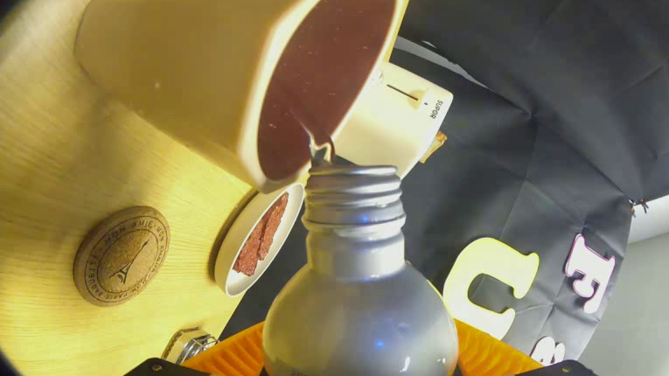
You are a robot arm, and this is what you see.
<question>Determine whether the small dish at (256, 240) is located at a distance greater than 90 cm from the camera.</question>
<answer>Nope.</answer>
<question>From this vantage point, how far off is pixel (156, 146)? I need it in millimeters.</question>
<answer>Estimated at 159 mm.</answer>
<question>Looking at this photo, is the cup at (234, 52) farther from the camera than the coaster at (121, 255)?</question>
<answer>Nope.</answer>
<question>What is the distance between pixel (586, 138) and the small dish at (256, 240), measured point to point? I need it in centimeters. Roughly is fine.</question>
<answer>Roughly 116 cm in a straight line.</answer>
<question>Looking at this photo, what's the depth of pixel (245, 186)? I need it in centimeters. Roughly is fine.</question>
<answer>That's 32 cm.</answer>
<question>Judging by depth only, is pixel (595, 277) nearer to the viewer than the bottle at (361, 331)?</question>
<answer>Nope.</answer>
